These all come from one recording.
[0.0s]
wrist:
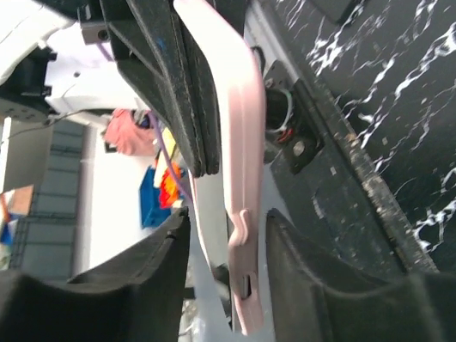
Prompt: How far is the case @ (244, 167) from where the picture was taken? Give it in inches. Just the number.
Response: 3.7

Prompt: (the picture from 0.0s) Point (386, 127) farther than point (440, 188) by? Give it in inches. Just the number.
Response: 2.3

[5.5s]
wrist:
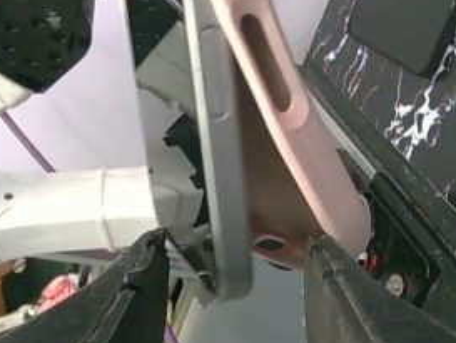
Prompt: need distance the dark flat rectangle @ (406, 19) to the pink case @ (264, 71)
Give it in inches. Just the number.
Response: 18.6

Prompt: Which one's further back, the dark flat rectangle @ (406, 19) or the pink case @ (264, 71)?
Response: dark flat rectangle

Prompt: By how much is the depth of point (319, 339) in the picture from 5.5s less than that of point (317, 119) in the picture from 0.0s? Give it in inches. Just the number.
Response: 13.4

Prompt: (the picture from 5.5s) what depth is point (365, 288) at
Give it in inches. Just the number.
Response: 4.2

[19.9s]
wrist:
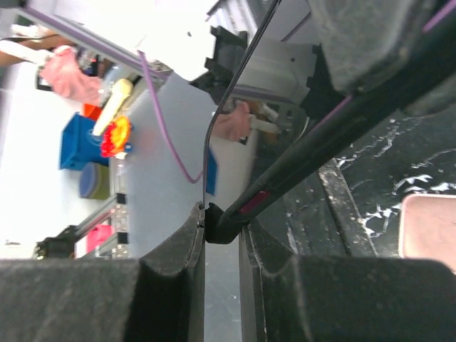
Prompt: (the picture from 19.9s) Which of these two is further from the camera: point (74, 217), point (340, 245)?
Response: point (74, 217)

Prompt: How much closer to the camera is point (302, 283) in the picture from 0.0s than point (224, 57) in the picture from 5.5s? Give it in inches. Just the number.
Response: 1.9

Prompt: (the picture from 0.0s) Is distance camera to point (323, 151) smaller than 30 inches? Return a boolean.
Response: True

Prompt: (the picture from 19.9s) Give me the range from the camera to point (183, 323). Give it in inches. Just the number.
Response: 2.4

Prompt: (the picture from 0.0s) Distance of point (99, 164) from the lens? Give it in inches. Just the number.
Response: 106.1

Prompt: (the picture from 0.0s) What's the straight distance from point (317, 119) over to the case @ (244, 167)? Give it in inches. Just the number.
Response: 15.4

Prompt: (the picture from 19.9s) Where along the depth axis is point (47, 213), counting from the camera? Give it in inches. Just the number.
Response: 78.9

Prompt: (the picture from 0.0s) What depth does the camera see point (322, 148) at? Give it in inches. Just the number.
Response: 17.4

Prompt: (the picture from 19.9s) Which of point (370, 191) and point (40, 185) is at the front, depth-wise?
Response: point (370, 191)

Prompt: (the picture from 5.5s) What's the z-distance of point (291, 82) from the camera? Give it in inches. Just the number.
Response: 5.0

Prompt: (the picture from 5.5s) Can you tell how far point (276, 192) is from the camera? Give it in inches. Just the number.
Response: 5.7

